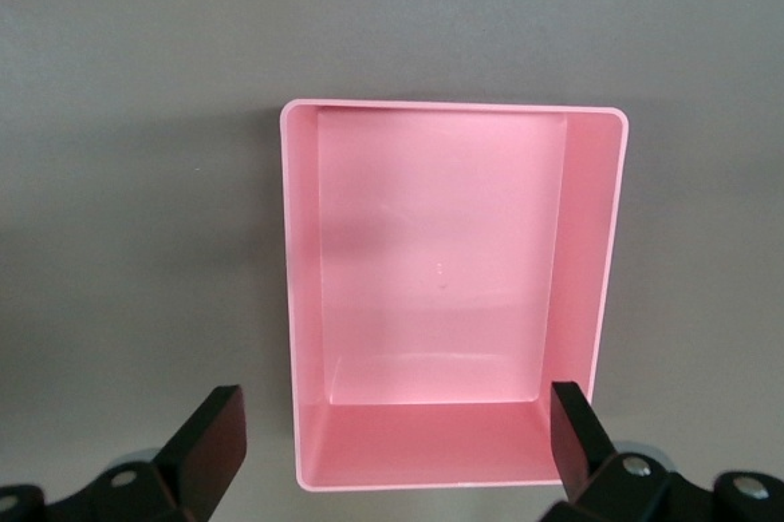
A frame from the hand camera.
the pink bin at (590, 256) side relative to gripper (left/right) ... right
forward distance from fingertips along the gripper's pointing direction to the pink bin at (590, 256) ... 25.4 centimetres
